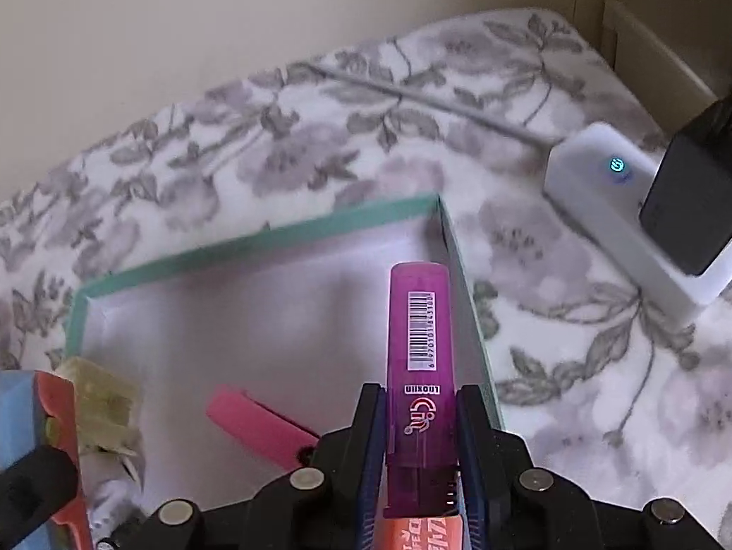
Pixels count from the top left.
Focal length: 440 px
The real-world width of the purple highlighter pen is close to 0.019 meters.
